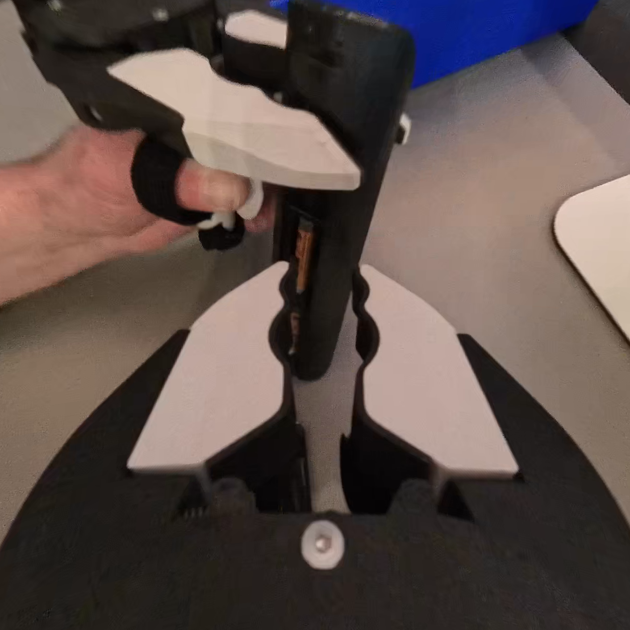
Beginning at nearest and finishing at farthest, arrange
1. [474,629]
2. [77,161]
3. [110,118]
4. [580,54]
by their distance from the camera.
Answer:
[474,629], [110,118], [77,161], [580,54]

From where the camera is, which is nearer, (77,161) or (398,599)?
(398,599)

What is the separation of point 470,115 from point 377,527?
30.1 centimetres

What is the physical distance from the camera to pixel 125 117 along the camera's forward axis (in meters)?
0.113

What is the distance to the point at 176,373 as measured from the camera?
8.2 cm

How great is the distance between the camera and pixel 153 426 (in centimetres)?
7.1

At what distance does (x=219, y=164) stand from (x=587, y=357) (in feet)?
0.711

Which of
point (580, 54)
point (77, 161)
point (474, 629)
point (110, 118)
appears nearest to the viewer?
point (474, 629)

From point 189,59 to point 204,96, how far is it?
2.4cm

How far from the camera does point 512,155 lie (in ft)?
0.813

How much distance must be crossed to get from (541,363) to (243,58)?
0.214 m

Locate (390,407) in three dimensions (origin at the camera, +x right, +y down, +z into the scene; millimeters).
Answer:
(16, 19, 75)

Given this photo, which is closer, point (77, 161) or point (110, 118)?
point (110, 118)

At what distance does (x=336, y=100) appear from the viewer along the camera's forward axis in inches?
4.10

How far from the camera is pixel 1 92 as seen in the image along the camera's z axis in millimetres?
353

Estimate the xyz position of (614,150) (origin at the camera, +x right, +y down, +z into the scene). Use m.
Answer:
(0.208, -0.114, 0.237)

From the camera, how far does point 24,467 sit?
0.765 feet

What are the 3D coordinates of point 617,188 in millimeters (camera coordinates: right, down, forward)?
(198, -83, 224)

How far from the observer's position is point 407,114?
273mm

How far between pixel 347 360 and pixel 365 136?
5.52 inches

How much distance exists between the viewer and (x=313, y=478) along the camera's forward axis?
205mm

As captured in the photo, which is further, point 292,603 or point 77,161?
point 77,161
